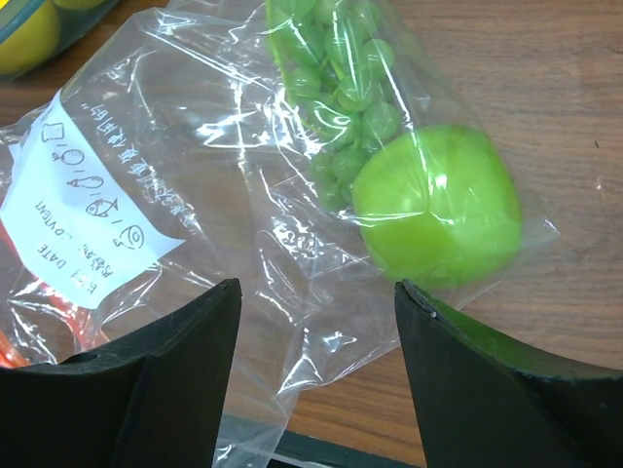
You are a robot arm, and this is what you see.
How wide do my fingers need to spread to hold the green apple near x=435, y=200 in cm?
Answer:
About 6.6 cm
